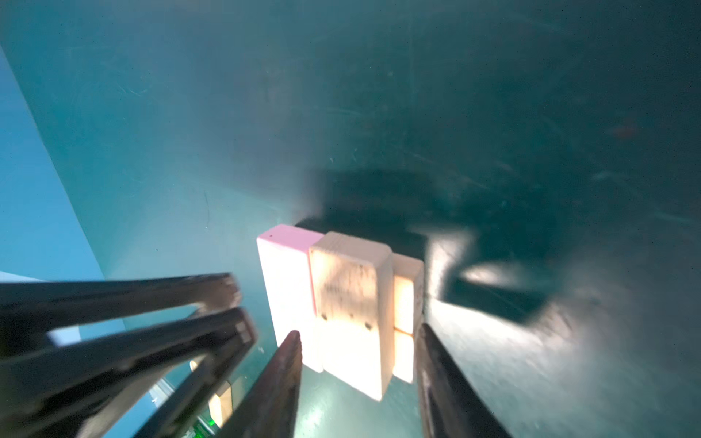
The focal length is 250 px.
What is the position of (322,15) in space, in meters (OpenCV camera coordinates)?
(-0.011, -0.065, 0.092)

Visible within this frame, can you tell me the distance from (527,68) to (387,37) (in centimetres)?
4.3

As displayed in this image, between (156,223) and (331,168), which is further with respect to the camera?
(156,223)

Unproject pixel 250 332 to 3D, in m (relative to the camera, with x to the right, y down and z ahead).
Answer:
(-0.036, 0.043, 0.086)

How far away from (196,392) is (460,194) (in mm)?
105

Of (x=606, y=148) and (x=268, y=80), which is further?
(x=268, y=80)

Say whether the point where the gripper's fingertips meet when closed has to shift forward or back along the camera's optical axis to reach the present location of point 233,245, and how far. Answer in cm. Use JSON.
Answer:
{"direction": "forward", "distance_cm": 8.4}

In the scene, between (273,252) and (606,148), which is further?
(273,252)

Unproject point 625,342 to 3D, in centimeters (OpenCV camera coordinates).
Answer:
(8.1, 4.0, 7.3)

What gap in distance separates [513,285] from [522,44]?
2.77 inches

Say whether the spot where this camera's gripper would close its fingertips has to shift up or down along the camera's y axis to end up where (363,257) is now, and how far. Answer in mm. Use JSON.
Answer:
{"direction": "up", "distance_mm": 33}

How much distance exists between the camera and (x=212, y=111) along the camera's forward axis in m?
0.144

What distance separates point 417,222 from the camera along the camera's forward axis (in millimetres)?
97

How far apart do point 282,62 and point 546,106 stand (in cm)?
9.9

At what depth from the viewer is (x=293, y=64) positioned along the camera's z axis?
10.5cm

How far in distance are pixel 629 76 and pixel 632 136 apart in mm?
13

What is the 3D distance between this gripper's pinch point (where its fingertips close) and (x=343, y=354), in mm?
9

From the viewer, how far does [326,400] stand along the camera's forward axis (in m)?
0.176

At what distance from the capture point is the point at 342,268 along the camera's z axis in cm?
8.6

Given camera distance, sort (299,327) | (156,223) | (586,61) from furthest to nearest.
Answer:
(156,223) → (299,327) → (586,61)

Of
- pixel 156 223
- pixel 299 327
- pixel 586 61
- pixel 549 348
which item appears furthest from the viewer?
pixel 156 223

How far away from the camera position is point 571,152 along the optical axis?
0.221 ft

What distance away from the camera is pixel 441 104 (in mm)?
80

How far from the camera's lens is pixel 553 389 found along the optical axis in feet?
0.292

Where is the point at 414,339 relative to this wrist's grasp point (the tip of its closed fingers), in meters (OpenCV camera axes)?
(0.026, 0.001, 0.005)

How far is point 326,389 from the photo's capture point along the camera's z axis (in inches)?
6.73

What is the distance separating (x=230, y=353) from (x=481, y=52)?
118 mm
